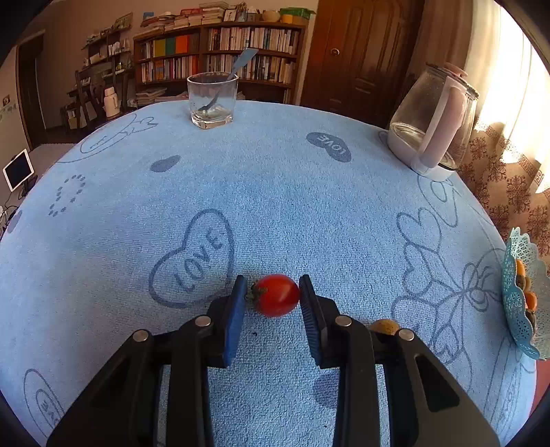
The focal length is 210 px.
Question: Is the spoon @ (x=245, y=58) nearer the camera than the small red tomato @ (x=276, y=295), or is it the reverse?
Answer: the small red tomato

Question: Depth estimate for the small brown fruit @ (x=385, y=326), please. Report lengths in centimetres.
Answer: approximately 11 cm

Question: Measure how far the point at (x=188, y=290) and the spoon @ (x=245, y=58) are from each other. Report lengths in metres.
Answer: approximately 0.26 m

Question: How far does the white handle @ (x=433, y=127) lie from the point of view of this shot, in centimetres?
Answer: approximately 20 cm

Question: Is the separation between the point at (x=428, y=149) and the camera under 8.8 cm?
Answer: no

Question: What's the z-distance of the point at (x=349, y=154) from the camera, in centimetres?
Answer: approximately 26 cm

